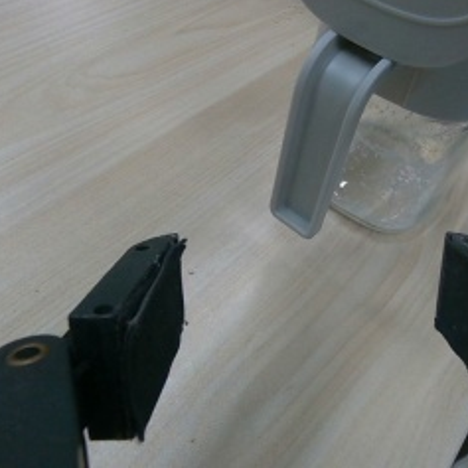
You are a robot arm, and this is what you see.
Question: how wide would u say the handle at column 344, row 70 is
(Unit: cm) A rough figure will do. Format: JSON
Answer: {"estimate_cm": 2}

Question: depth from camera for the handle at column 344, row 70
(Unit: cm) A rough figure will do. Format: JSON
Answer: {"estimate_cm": 13}

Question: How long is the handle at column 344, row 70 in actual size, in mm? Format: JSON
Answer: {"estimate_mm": 67}

